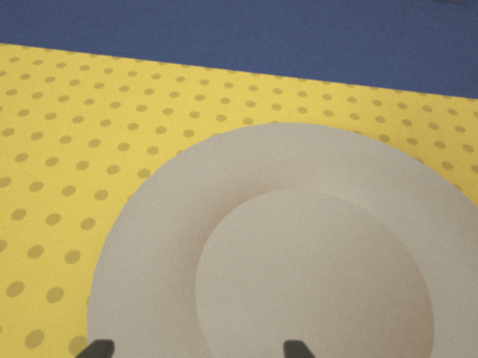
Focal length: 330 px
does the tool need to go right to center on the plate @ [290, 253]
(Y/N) Y
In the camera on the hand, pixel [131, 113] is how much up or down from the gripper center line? Should be 6.2 cm up.
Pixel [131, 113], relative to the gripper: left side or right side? Going by the photo, left.
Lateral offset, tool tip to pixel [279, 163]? About 3.1 cm to the right, I think.
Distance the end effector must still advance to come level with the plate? Roughly 5.8 cm.
